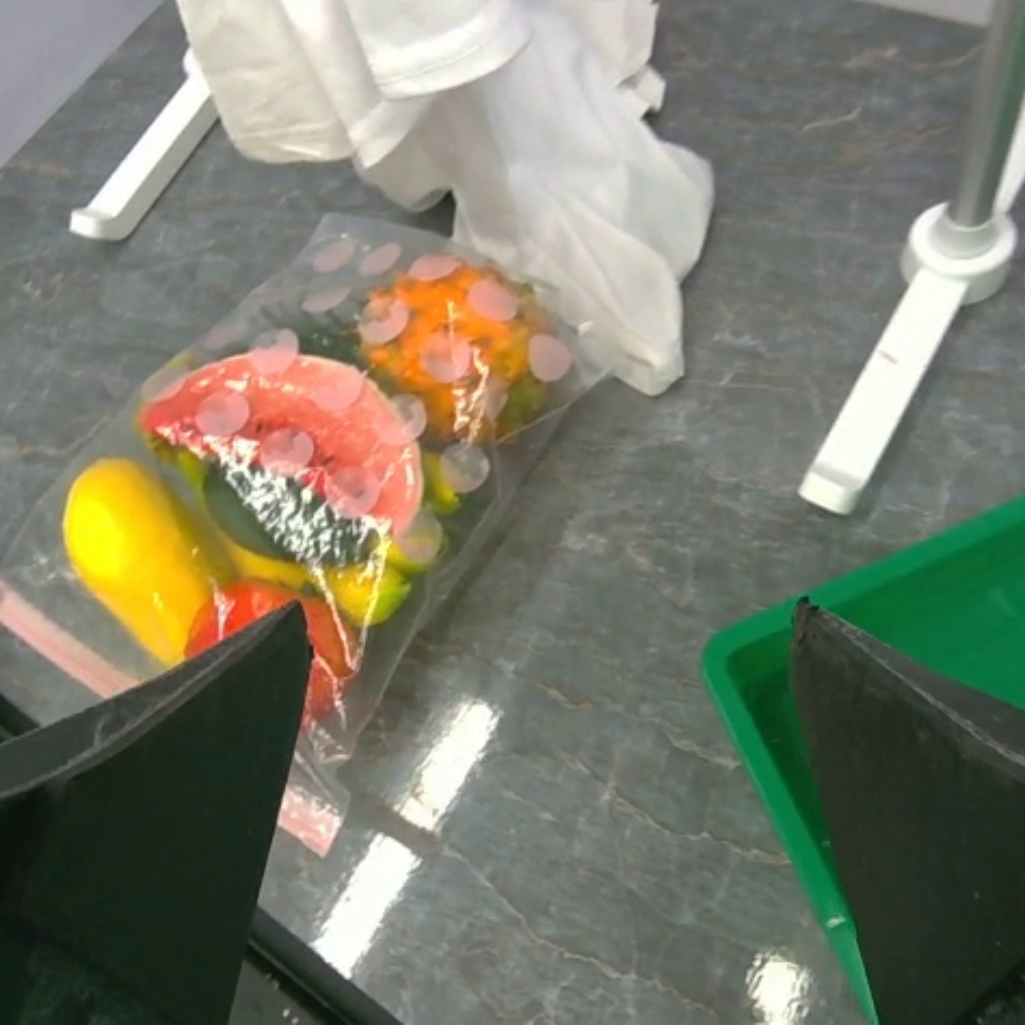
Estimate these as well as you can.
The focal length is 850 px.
Question: The food located at (137, 554) — how wide is it in reality (meters)? A rough figure will do.
Answer: Best guess: 0.06 meters.

Question: Give me the longest visible dimension of the food located at (137, 554). [meters] A rough figure will do.
Answer: Around 0.09 meters, longest side.

Question: Test: the watermelon slice located at (271, 409) width greater than 0.03 meters? (yes/no)
Answer: yes

Question: What's the distance from my viewpoint to the watermelon slice located at (271, 409) (meters)? A rough figure will do.
Answer: 0.41 meters or so.

Question: I'd like the distance from the camera to the food located at (137, 554). [meters] A rough figure will do.
Answer: Somewhere near 0.40 meters.

